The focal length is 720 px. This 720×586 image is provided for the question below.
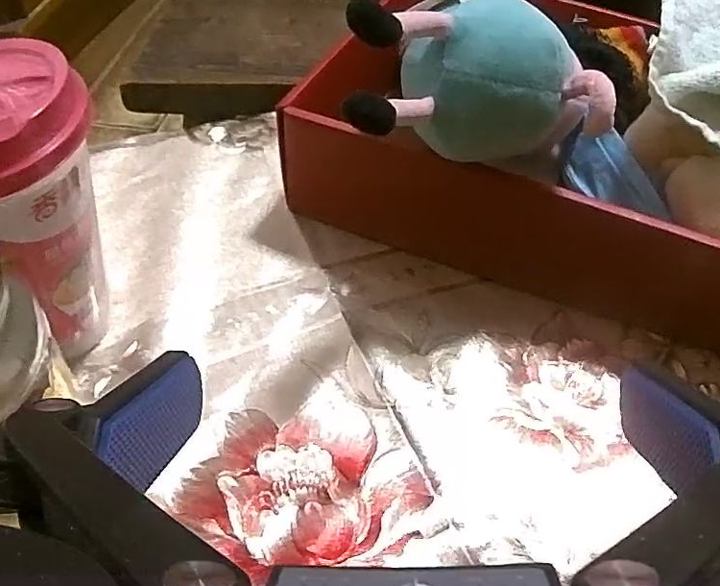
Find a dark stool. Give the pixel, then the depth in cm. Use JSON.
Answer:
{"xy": [226, 44], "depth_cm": 52.1}

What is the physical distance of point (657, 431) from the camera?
121 mm

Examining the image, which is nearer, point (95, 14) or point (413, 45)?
point (413, 45)

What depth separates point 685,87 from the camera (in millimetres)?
301

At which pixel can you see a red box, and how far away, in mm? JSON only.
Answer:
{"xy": [542, 265], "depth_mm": 341}

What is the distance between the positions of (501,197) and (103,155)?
0.247 m

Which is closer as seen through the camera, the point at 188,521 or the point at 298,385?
the point at 188,521

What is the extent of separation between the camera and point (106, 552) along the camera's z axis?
2.72 inches

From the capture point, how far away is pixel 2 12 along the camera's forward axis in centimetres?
74.6

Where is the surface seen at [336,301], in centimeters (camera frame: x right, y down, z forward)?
(-1.2, 0.4, 35.6)

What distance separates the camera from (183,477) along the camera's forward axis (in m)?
0.294

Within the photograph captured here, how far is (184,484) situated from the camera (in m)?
0.293

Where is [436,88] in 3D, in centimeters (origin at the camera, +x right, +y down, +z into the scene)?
(3.1, -8.2, 28.2)

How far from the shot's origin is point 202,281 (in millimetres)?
362

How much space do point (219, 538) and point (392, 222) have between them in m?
0.179

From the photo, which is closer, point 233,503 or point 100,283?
point 233,503

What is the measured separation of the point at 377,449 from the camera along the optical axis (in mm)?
306

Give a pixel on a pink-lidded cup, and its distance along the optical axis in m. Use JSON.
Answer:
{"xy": [10, 169], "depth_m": 0.227}

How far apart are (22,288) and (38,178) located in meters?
0.040

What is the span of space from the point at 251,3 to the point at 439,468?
428mm
